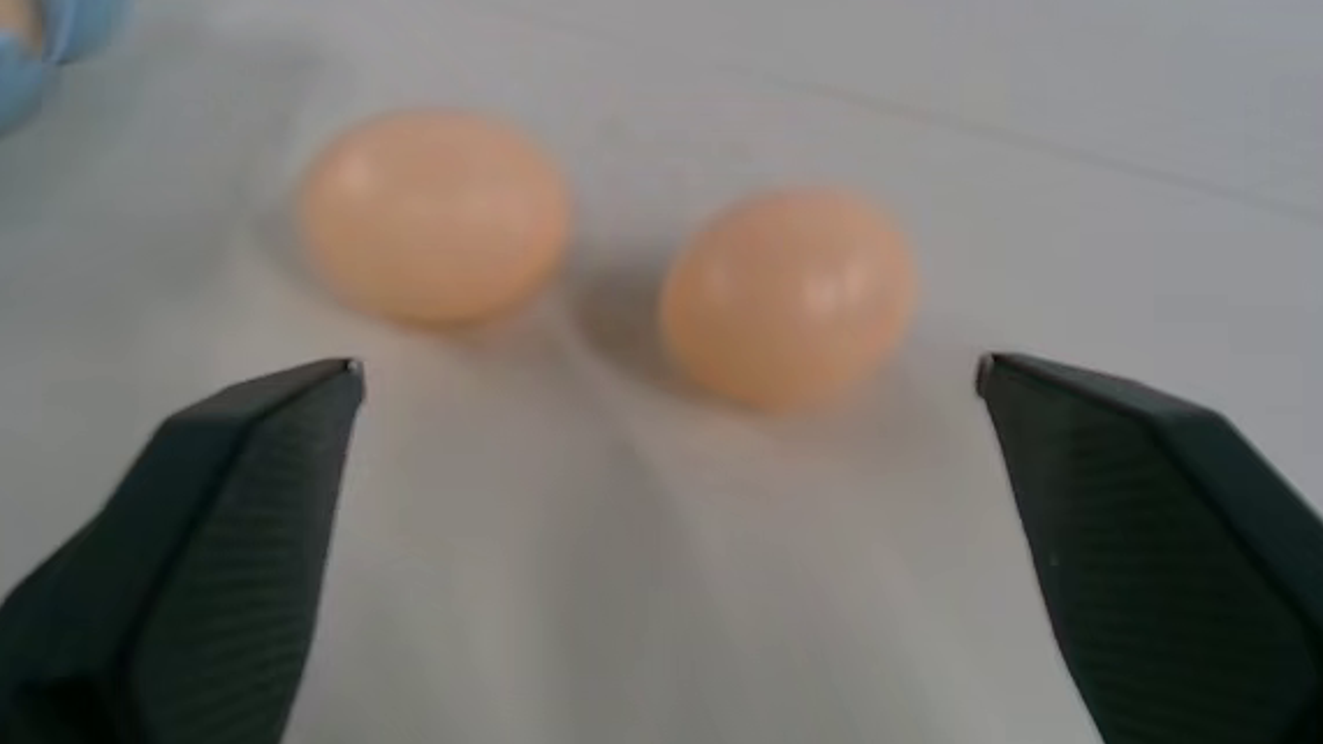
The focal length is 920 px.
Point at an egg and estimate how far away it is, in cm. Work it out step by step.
Location: (791, 295)
Endpoints: (704, 385), (878, 211)
Apparent size = sqrt((878 - 704)**2 + (385 - 211)**2) = 246 px
Physical size ~ 4.9 cm
Distance = focal length * physical size / apparent size = 920 * 4.9 / 246 = 18.3 cm
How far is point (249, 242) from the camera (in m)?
0.208
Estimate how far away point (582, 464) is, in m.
0.167
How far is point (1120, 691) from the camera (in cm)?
7.5
